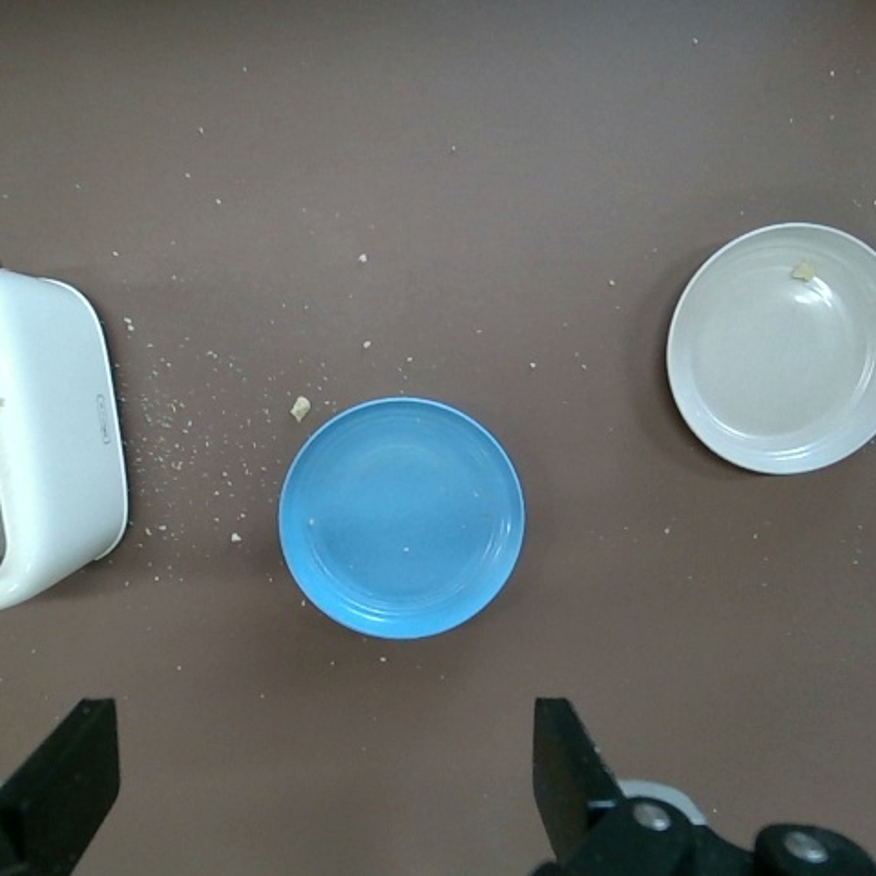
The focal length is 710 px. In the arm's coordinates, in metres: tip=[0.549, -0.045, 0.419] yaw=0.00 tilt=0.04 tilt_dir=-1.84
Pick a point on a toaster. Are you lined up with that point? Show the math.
Toaster: at (39, 431)
Spot straight below the gripper: (367, 454)
Offset right in the picture ≈ -0.202 m
Offset up in the picture ≈ 0.038 m
Picture right, in the arm's axes = (cos(yaw), sin(yaw)) = (cos(0.00), sin(0.00)) = (1.000, 0.000)
Picture up, in the arm's axes = (-sin(yaw), cos(yaw)) = (0.000, 1.000)
Move = offset right · picture right + offset up · picture up = -0.202 · (1.000, 0.000) + 0.038 · (0.000, 1.000) = (-0.202, 0.038) m
Target = tip + move = (0.549, -0.045) + (-0.202, 0.038) = (0.347, -0.007) m
Distance to move = √((-0.202)² + 0.038²) = 0.206 m
Lined up (within 0.02 m)? 0.206 ≥ 0.02, so no
